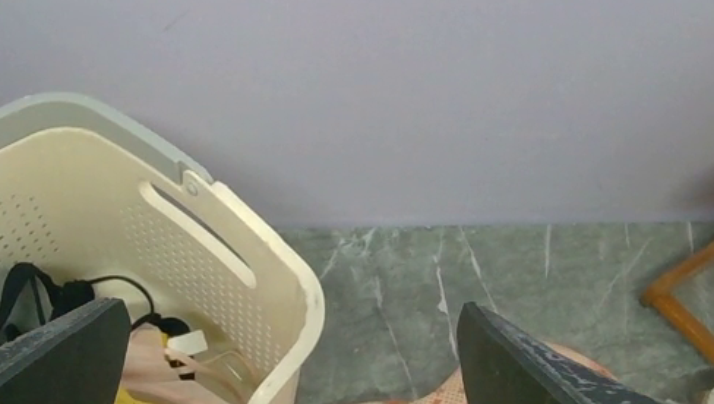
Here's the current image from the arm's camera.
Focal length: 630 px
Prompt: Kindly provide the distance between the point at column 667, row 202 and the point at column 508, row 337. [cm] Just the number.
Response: 59.5

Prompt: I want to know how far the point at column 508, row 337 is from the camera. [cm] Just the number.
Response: 11.8

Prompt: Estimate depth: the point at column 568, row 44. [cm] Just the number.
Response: 48.8

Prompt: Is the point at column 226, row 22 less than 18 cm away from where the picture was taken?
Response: No

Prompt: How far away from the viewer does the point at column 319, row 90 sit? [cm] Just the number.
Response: 49.4

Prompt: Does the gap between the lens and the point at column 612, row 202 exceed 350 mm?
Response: Yes

